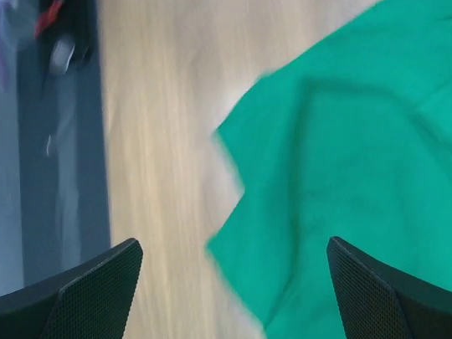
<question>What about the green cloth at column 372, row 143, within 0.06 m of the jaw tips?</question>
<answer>no</answer>
